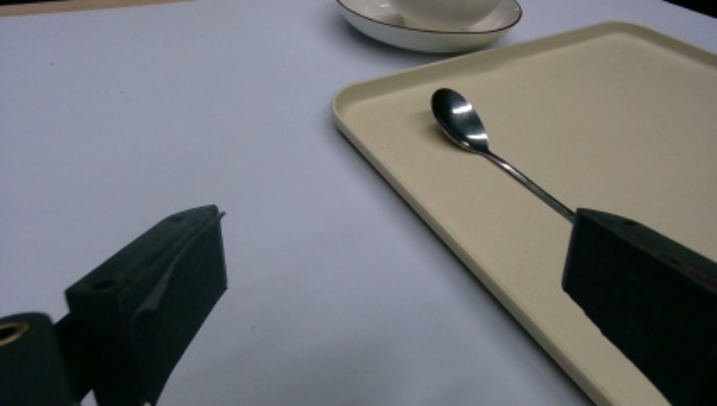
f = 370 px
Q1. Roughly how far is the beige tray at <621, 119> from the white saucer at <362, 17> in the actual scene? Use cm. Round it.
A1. 22 centimeters

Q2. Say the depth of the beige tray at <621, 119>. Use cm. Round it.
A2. 28 centimeters

